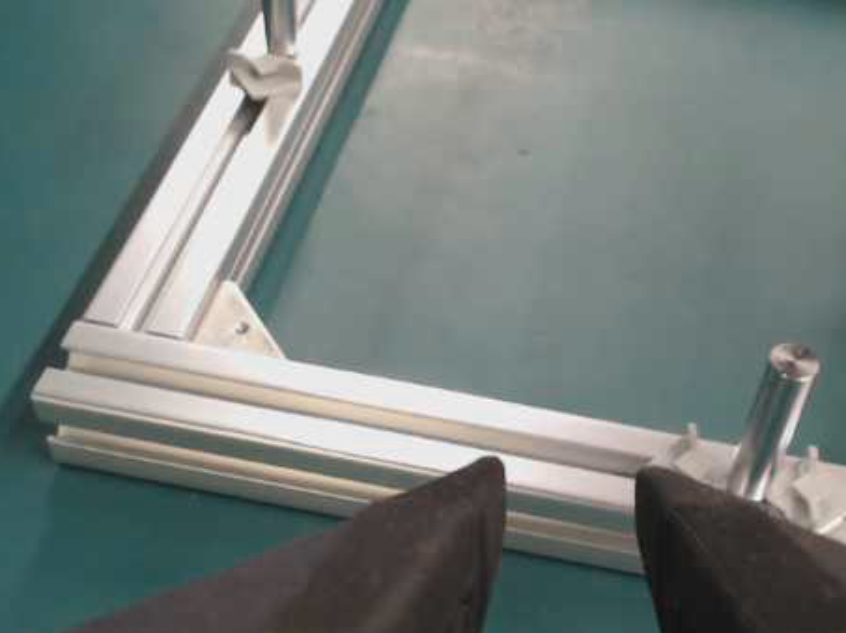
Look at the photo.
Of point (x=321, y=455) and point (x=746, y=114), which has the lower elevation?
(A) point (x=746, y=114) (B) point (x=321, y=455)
(A) point (x=746, y=114)
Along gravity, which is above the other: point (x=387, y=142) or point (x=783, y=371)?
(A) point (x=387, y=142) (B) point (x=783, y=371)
(B) point (x=783, y=371)
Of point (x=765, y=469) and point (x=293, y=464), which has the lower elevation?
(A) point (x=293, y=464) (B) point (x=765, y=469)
(A) point (x=293, y=464)
